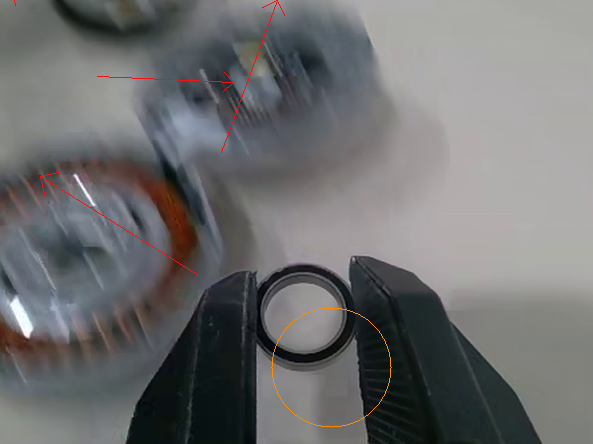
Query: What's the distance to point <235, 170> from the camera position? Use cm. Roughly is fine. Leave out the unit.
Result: 19
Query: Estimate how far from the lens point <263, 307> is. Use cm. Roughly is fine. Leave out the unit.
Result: 10
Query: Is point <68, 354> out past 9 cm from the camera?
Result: Yes.
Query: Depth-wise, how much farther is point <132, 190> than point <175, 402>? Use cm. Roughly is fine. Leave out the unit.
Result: 10
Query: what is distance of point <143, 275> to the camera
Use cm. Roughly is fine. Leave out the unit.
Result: 15
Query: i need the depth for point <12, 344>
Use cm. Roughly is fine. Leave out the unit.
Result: 13
